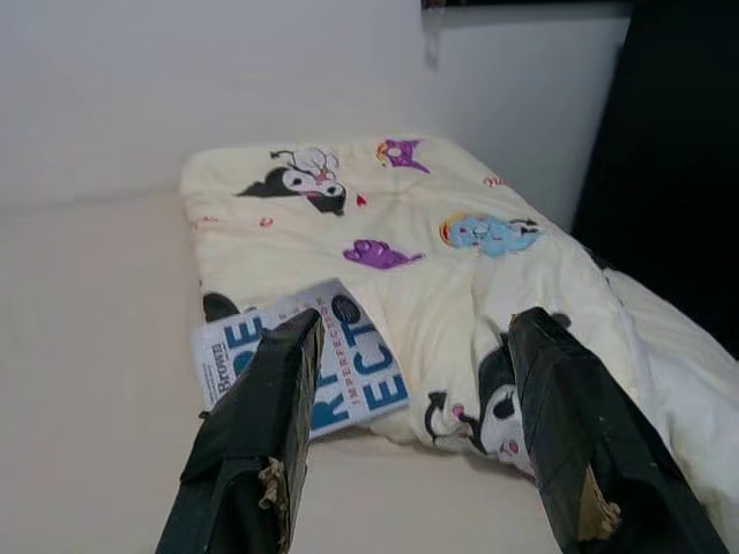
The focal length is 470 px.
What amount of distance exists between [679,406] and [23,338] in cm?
73.5

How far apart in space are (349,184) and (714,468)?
68.1cm

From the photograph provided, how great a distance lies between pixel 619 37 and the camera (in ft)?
3.60

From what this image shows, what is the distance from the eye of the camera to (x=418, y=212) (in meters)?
0.81

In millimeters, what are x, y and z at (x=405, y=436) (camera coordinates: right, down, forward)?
(35, 162, 459)

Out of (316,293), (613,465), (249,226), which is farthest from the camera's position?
(249,226)

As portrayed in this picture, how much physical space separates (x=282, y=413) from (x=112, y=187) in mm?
1005

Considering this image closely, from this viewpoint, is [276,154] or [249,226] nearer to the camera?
[249,226]

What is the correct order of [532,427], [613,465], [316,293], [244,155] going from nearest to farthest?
1. [613,465]
2. [532,427]
3. [316,293]
4. [244,155]

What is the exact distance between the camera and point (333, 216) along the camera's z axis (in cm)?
77.8

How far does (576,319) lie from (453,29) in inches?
30.43

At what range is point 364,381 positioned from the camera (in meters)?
0.46

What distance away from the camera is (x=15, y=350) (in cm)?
58.4

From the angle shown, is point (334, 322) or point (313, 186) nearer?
point (334, 322)

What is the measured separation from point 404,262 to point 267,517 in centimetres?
62.3

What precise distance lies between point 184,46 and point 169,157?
0.21 metres

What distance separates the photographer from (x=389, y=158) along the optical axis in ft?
3.13

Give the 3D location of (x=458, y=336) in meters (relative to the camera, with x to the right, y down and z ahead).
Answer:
(0.089, 0.066, 0.473)

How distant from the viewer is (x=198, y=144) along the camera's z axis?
0.93m

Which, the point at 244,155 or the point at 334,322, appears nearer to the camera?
the point at 334,322

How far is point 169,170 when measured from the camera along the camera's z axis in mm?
940

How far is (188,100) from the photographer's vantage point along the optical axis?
2.915 feet

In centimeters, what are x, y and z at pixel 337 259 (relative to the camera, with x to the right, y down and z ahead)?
(-4.6, -1.7, 67.4)
